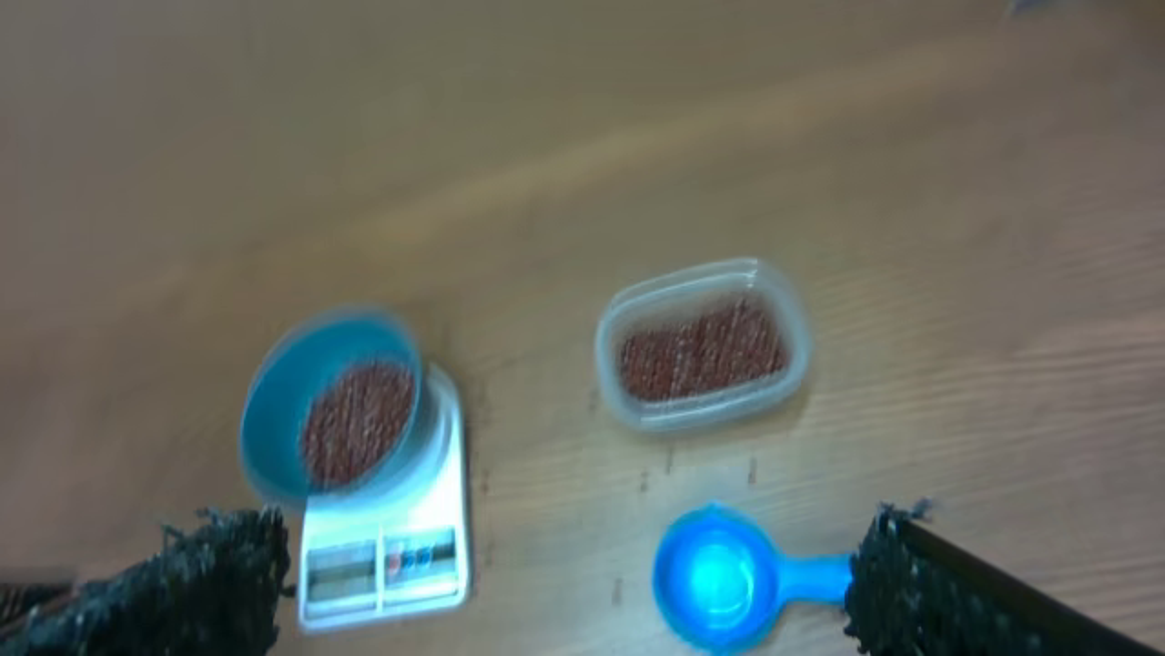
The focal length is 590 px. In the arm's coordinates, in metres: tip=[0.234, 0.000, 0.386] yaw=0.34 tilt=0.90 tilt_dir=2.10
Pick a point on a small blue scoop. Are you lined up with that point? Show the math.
Small blue scoop: pixel (725, 582)
Going straight down, the gripper lands at: (699, 595)
Error right in the image ≈ 0.019 m
Error up in the image ≈ 0.009 m
Image right, in the arm's axes = (cos(yaw), sin(yaw)) = (cos(0.34), sin(0.34)) = (0.943, 0.333)
Image up, in the arm's axes = (-sin(yaw), cos(yaw)) = (-0.333, 0.943)
Move = error right × image right + error up × image up = 0.019 × (0.943, 0.333) + 0.009 × (-0.333, 0.943) = (0.015, 0.015) m
Goal = tip + move = (0.234, 0.000) + (0.015, 0.015) = (0.249, 0.015) m
Length of the move = √(0.015² + 0.015²) = 0.021 m
Lined up (within 0.02 m)? 0.021 ≥ 0.02, so no
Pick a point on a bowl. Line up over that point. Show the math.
Bowl: pixel (665, 299)
Going straight down, the gripper lands at: (699, 595)
Error right in the image ≈ -0.009 m
Error up in the image ≈ 0.231 m
Image right, in the arm's axes = (cos(yaw), sin(yaw)) = (cos(0.34), sin(0.34)) = (0.943, 0.333)
Image up, in the arm's axes = (-sin(yaw), cos(yaw)) = (-0.333, 0.943)
Move = error right × image right + error up × image up = -0.009 × (0.943, 0.333) + 0.231 × (-0.333, 0.943) = (-0.085, 0.215) m
Goal = tip + move = (0.234, 0.000) + (-0.085, 0.215) = (0.149, 0.215) m
Length of the move = √((-0.085)² + 0.215²) = 0.231 m
Lined up before the move (within 0.02 m)? 0.231 ≥ 0.02, so no
